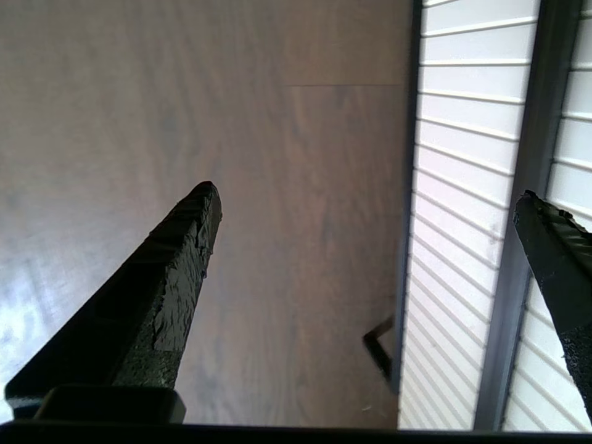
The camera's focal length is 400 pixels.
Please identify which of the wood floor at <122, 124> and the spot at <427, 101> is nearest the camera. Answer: the spot at <427, 101>
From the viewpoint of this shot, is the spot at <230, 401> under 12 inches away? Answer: no
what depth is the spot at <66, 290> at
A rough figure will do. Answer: 17 inches
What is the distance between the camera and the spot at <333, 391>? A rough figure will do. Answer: 22 inches
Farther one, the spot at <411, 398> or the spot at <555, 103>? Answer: the spot at <411, 398>
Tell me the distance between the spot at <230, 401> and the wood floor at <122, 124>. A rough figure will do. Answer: 15 inches
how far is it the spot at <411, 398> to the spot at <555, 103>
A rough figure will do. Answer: 13 inches
